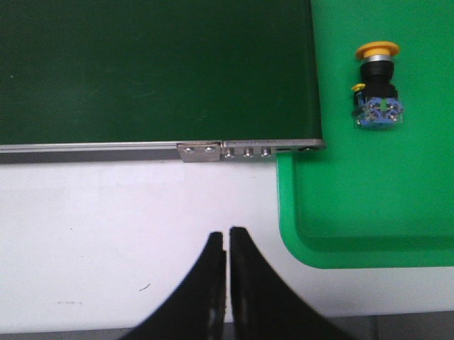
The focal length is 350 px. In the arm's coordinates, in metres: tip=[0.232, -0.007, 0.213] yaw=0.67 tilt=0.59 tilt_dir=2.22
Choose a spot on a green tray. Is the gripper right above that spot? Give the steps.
Green tray: at (366, 202)
Spot straight below the gripper: (229, 250)
Gap right in the picture ≈ 0.126 m
Gap up in the picture ≈ 0.042 m
Picture right, in the arm's axes = (cos(yaw), sin(yaw)) = (cos(0.67), sin(0.67)) = (0.784, 0.621)
Picture up, in the arm's axes = (-sin(yaw), cos(yaw)) = (-0.621, 0.784)
Move = gap right × picture right + gap up × picture up = 0.126 × (0.784, 0.621) + 0.042 × (-0.621, 0.784) = (0.073, 0.111) m
Goal = tip + move = (0.232, -0.007) + (0.073, 0.111) = (0.305, 0.104) m
Distance to move = √(0.073² + 0.111²) = 0.133 m
Lined up (within 0.02 m)? 0.133 ≥ 0.02, so no
